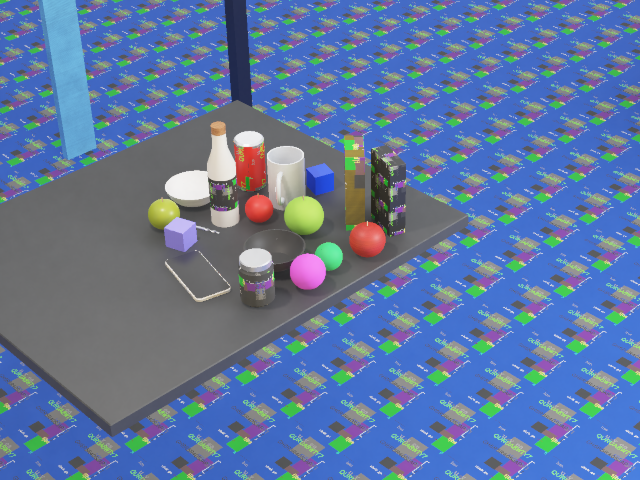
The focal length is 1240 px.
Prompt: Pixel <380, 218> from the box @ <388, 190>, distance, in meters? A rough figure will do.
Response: The direct distance between pixel <380, 218> and the box @ <388, 190> works out to 0.1 metres.

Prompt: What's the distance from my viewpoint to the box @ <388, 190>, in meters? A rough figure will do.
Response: The camera sees the box @ <388, 190> at a depth of 2.5 metres.

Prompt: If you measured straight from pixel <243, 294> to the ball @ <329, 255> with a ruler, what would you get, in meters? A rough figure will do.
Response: Straight-line distance, pixel <243, 294> to the ball @ <329, 255>: 0.2 metres.

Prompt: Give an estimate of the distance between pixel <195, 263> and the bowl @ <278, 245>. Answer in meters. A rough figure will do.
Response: The distance from pixel <195, 263> to the bowl @ <278, 245> is 0.2 metres.

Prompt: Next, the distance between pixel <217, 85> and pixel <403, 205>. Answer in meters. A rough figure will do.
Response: Taking depth into account, pixel <217, 85> and pixel <403, 205> are 2.6 metres apart.

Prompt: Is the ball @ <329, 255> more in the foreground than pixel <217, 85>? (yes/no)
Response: Yes.

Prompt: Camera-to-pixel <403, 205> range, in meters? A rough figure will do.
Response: Pixel <403, 205> is at a depth of 2.6 metres.

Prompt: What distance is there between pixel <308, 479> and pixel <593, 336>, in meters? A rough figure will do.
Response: The distance from pixel <308, 479> to pixel <593, 336> is 1.0 metres.

